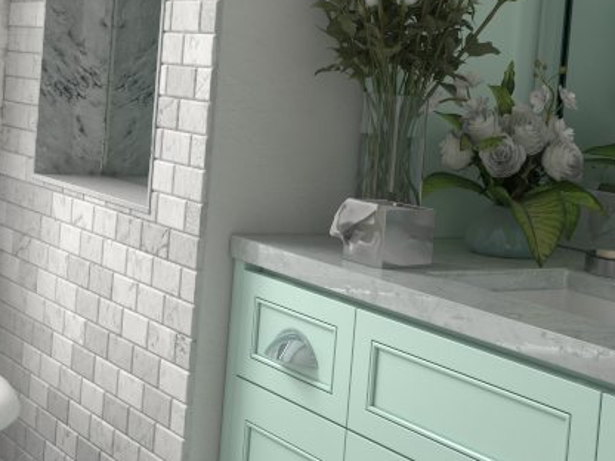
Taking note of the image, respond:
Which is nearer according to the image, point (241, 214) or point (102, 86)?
point (241, 214)

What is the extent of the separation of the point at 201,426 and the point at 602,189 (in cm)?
96

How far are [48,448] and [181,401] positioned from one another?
0.74 metres

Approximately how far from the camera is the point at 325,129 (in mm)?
2719

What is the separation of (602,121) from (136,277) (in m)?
1.05

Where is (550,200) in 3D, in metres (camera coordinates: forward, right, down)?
(2.48, 0.46, -0.06)

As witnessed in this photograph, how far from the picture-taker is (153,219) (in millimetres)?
2780

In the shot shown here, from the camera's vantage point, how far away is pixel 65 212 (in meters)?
3.20

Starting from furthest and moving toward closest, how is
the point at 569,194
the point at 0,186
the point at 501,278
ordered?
the point at 0,186 → the point at 569,194 → the point at 501,278

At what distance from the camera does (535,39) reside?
2904 millimetres

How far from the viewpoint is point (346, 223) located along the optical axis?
237 cm

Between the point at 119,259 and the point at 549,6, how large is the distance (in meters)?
1.11

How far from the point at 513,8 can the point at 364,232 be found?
0.79 meters

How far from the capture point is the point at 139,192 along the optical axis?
3.09 m

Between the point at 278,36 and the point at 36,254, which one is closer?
the point at 278,36

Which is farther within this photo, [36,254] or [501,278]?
[36,254]

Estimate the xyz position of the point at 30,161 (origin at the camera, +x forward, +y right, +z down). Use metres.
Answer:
(3.41, -0.71, -0.18)

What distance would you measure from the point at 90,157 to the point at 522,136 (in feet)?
4.42

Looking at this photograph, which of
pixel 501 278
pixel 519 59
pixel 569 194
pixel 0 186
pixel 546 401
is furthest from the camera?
pixel 0 186

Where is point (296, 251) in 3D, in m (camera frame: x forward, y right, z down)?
(2.45, -0.02, 0.04)

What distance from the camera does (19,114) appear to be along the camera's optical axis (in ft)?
11.4

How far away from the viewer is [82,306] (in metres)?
3.10

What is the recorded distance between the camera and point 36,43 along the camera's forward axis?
339cm
